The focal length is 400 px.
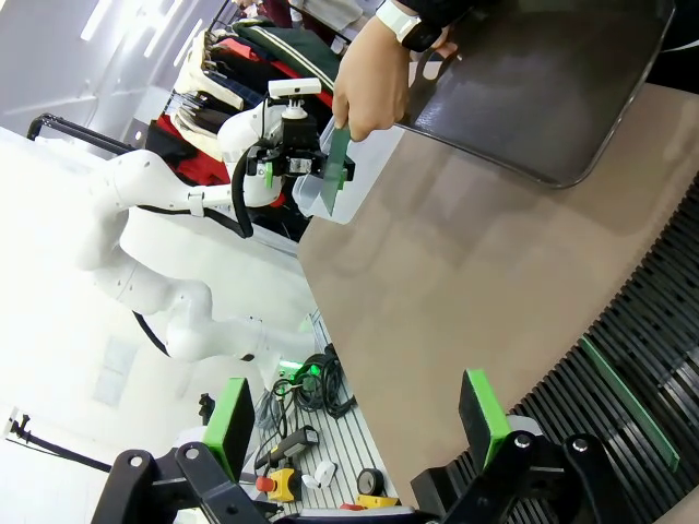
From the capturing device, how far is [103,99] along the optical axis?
346.4 cm

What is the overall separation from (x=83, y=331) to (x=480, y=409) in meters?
2.317

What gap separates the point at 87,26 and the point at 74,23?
0.255 meters

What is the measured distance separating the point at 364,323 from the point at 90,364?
2.083 m

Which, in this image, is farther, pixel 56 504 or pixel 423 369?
pixel 56 504

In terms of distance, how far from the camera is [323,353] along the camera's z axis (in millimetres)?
1025

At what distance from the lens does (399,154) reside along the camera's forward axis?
31.26 inches

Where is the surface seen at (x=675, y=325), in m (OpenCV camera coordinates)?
(0.259, 0.045, 0.241)

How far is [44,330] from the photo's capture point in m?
1.727

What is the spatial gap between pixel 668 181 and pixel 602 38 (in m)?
0.194

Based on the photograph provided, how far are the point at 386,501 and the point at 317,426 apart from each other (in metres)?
0.349

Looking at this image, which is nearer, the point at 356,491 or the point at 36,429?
the point at 356,491

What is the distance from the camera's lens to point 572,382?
31.0cm

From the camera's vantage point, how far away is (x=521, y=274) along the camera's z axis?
424mm

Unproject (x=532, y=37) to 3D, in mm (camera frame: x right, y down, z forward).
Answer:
(252, -328, 450)

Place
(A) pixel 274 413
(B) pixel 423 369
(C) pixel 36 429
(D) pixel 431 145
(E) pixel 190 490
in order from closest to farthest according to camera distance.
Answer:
(E) pixel 190 490 < (B) pixel 423 369 < (D) pixel 431 145 < (A) pixel 274 413 < (C) pixel 36 429

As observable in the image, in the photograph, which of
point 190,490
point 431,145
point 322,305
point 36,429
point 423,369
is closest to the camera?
point 190,490

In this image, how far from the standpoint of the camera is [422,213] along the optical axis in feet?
2.104

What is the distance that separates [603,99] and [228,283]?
1969mm

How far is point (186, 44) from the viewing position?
489.6cm

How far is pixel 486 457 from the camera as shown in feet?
0.369

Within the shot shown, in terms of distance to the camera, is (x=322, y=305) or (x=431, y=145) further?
(x=322, y=305)

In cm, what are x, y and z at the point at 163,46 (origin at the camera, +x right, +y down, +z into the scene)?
(-272.4, -320.6, 456.9)
